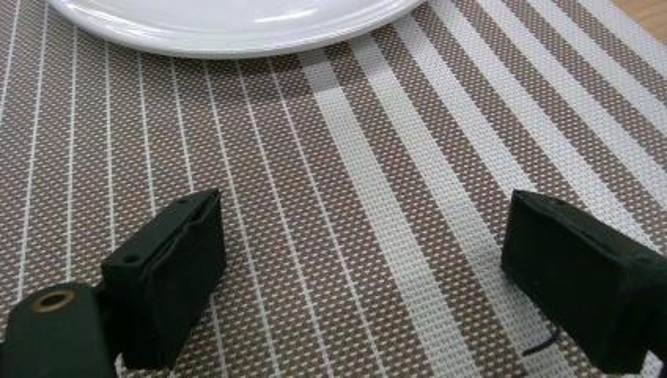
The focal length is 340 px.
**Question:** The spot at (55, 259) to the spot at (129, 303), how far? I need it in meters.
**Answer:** 0.062

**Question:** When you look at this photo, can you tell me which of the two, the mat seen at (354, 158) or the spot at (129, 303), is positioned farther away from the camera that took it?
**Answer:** mat seen at (354, 158)

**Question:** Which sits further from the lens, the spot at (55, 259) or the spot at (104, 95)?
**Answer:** spot at (104, 95)

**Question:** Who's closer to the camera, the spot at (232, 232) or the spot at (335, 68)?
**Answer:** spot at (232, 232)

